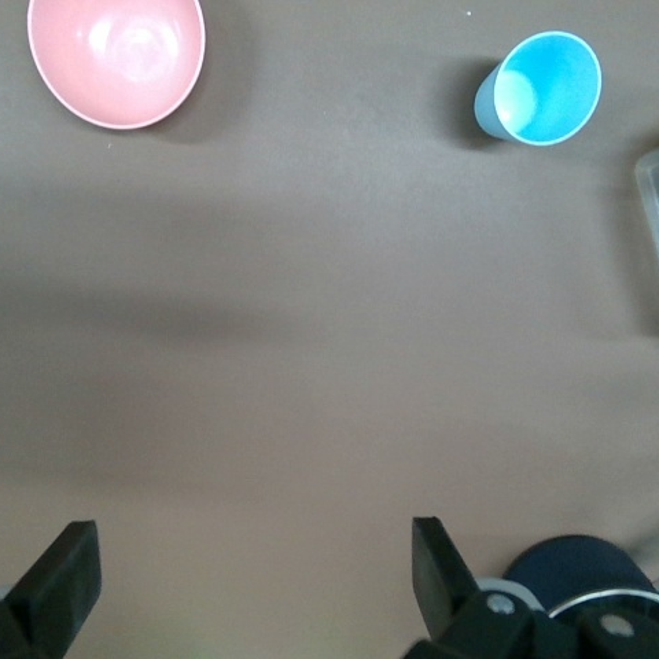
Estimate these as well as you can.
Q1. From where this photo was taken, how far away is the pink plate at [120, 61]?
A1. Somewhere near 0.447 m.

Q2. I'm aiming for the pink plate: left or right from here?
A2. For the pink plate, it's left.

